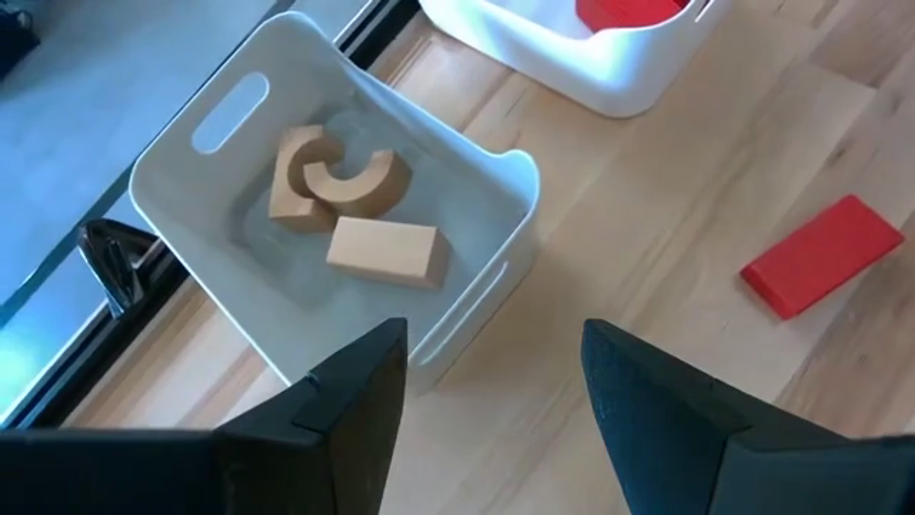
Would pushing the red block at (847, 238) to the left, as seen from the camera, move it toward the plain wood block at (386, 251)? yes
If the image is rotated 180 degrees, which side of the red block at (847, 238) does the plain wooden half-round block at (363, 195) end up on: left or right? right
